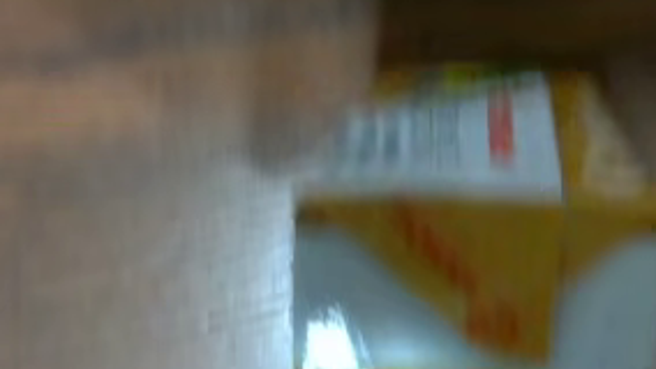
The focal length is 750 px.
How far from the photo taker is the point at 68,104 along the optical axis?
13.9 cm

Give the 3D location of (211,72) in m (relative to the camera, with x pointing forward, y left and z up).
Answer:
(0.132, 0.019, 0.019)

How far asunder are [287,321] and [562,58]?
0.230 ft

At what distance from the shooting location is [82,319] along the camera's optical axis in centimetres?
15.4

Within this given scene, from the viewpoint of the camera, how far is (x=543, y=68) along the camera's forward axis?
119mm

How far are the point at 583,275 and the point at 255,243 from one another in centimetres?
8.0

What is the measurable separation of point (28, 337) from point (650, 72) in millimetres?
129

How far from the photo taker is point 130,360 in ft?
0.510

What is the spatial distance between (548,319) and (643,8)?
6.5 centimetres

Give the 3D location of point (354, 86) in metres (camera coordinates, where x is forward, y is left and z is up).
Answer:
(0.127, -0.005, 0.017)

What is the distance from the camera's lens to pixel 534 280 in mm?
71

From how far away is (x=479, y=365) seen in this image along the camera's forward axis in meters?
0.073

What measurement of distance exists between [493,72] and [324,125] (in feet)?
0.099

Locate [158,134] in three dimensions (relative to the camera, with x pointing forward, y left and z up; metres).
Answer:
(0.138, 0.029, 0.009)

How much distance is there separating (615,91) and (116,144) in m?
0.088

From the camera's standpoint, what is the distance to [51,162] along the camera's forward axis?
0.144 meters

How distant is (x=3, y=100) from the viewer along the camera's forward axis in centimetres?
14.2

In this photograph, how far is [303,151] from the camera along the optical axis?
133 mm
